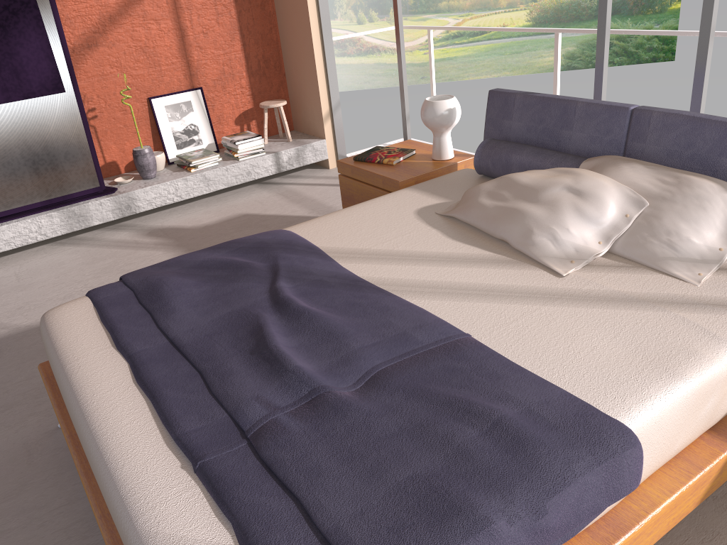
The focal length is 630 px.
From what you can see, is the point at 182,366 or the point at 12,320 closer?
the point at 182,366

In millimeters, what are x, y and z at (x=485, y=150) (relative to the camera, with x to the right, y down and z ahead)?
(606, -606, 3135)

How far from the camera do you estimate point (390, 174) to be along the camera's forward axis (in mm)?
3435

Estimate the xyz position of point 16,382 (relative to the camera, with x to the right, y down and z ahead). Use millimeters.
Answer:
(-1653, 526, 3002)

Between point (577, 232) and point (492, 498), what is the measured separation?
1275 mm

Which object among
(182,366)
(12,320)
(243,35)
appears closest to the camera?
(182,366)

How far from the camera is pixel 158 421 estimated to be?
1.70 meters

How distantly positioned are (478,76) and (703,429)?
21.1 m

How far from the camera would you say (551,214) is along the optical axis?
2.36 metres

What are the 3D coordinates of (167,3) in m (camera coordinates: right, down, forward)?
(-1.54, -2.13, 4.97)

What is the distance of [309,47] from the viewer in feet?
17.1

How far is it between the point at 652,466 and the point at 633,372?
0.24 m

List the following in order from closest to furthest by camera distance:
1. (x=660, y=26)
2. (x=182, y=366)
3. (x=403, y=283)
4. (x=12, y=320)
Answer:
(x=182, y=366), (x=403, y=283), (x=12, y=320), (x=660, y=26)

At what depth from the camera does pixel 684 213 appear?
2197 mm

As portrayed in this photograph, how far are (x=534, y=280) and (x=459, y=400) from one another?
2.50 ft

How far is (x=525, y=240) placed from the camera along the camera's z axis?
7.73 feet

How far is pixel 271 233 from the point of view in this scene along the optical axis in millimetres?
2783

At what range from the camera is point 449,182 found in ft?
10.5

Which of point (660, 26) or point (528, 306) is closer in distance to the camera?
point (528, 306)

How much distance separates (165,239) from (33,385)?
1.71 metres

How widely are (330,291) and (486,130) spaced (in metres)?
1.57

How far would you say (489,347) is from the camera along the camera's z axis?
1847 mm

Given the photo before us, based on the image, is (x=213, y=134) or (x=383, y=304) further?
(x=213, y=134)
